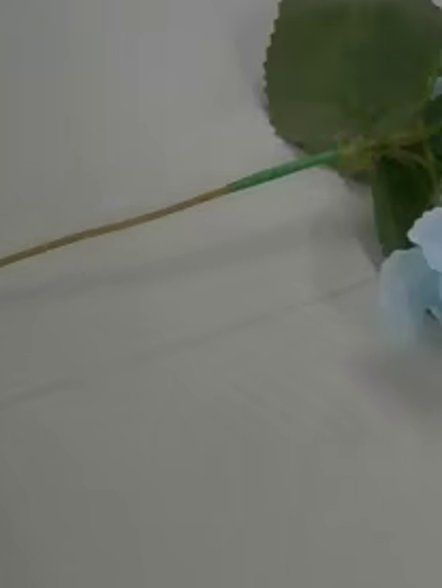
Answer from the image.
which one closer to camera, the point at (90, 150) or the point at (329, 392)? point at (329, 392)
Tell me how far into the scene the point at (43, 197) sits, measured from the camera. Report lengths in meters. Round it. 0.39
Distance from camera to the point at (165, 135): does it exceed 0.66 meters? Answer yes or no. No
